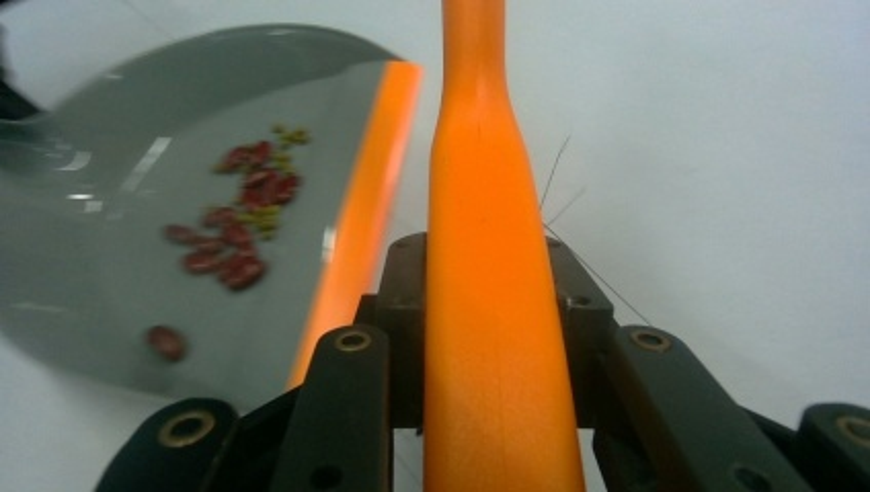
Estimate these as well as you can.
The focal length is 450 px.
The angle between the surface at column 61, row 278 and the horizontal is 50°.
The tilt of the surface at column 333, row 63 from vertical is 82°.
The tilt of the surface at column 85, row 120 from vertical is 9°.
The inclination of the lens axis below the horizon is 57°.
